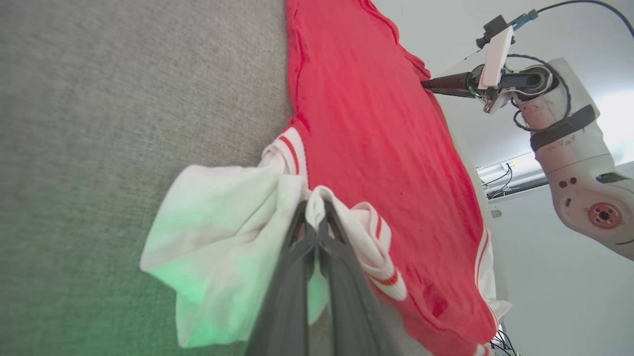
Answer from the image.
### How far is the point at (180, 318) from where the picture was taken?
8.9 centimeters

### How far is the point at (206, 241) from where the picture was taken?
9.4 centimeters

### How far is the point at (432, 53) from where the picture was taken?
65.7 centimeters

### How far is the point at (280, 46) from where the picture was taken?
15.9 centimeters

